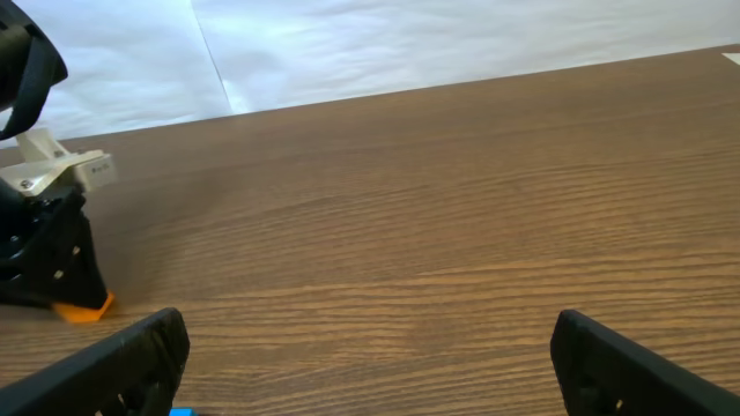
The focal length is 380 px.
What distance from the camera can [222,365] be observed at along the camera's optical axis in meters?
0.274

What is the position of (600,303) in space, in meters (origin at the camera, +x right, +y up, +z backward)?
(0.169, -0.067, -0.274)

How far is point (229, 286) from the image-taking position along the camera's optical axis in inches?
13.25

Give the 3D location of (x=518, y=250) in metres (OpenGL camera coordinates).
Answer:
(0.129, -0.033, -0.324)

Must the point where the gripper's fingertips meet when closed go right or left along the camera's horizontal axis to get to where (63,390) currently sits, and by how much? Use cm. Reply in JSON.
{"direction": "left", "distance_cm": 5.2}

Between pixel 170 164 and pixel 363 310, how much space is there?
0.385 m

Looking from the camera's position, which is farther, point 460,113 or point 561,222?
point 460,113

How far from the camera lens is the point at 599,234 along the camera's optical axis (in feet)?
1.070

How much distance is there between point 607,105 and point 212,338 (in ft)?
1.756

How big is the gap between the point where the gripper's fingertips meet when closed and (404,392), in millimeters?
169

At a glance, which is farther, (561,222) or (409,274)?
(561,222)

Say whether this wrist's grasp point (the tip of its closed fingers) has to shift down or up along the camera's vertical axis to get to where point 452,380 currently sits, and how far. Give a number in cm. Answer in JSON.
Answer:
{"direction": "down", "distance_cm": 7.9}

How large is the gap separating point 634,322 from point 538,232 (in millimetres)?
102

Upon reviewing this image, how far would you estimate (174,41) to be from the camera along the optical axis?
0.556 meters

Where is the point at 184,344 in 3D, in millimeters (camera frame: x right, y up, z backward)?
(-49, -35, -99)

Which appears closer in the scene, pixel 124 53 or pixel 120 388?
pixel 120 388

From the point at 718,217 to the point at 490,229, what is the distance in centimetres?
19.0

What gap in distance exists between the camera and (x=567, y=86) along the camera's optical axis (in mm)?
552

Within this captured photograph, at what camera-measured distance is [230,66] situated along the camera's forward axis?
58.2cm

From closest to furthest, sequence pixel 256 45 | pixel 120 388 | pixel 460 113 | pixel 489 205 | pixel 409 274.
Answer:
pixel 120 388 < pixel 409 274 < pixel 489 205 < pixel 460 113 < pixel 256 45

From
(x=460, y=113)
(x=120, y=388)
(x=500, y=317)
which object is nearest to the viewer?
(x=120, y=388)

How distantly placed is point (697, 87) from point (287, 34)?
1.860 ft

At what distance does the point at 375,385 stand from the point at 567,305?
0.151 meters

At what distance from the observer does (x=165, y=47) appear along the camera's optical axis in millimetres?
562

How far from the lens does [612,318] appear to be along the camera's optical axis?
264 mm

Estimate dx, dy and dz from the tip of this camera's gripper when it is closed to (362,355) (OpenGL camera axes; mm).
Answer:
(-4, -71, -168)

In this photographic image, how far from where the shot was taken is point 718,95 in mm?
477
